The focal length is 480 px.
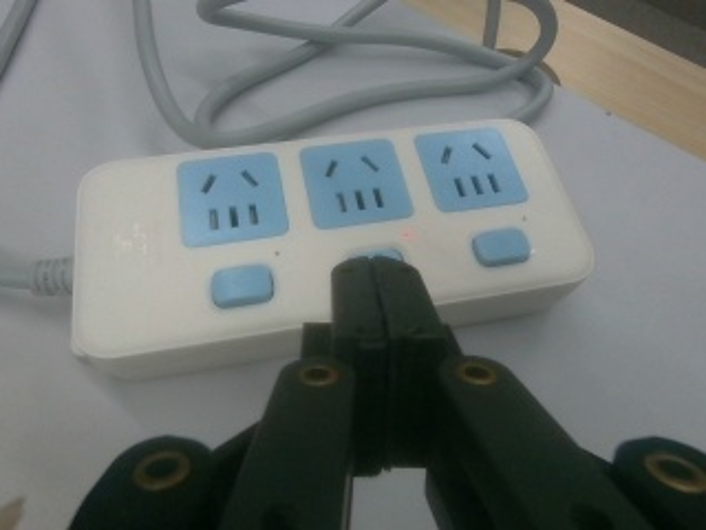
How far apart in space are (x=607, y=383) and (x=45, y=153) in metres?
0.236

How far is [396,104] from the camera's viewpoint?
0.736 ft

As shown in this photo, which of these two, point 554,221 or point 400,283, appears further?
point 554,221

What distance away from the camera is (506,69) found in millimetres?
229

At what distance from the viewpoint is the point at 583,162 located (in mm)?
221

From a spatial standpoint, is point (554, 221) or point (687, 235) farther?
point (687, 235)

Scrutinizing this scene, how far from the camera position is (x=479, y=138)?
180 mm

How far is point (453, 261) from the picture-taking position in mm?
156

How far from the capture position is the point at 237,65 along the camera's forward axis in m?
0.224

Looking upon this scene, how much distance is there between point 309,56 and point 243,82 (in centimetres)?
3.7

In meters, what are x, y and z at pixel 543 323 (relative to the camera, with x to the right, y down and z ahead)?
(0.071, 0.022, 0.183)

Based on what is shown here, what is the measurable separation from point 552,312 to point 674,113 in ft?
0.563

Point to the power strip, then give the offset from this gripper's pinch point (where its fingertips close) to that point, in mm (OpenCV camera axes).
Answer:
(126, 235), offset (-74, -16, 34)

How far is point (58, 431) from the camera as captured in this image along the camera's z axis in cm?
14.6

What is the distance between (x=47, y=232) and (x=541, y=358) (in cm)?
19.0

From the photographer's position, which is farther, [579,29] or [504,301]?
[579,29]

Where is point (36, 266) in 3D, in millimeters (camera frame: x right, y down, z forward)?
(-103, 0, 149)

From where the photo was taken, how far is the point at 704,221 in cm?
21.3
